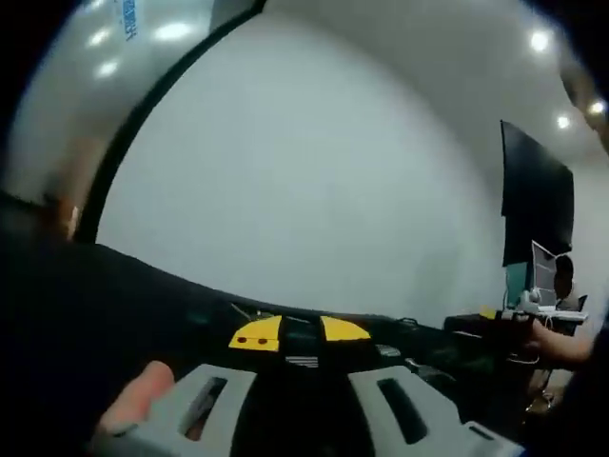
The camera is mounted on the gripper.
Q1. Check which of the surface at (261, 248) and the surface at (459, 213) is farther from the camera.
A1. That would be the surface at (459, 213).

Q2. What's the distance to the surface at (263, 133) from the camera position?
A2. Around 68.0 centimetres.

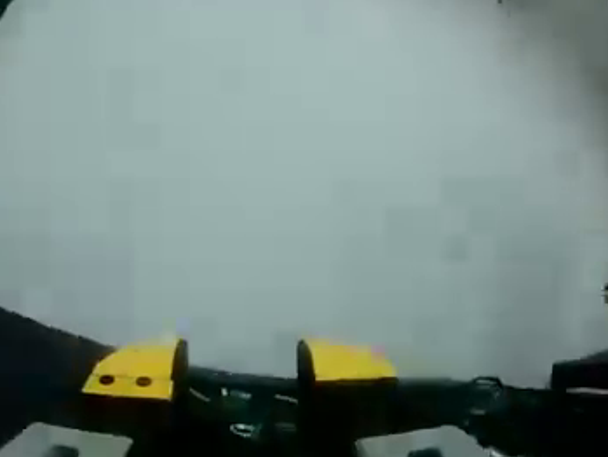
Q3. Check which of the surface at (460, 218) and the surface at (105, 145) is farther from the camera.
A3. That would be the surface at (460, 218).

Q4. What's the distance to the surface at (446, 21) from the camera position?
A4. Around 108.6 centimetres.

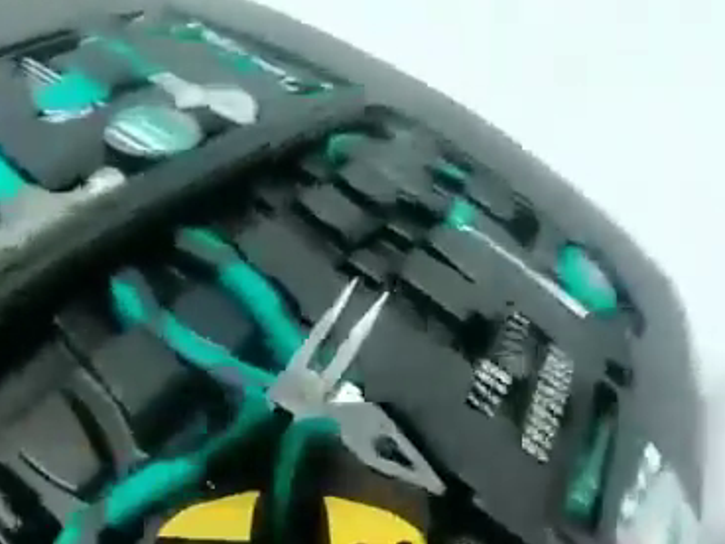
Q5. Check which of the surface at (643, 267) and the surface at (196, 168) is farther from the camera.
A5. That would be the surface at (643, 267).

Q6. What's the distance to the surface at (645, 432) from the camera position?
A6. Around 21.9 centimetres.

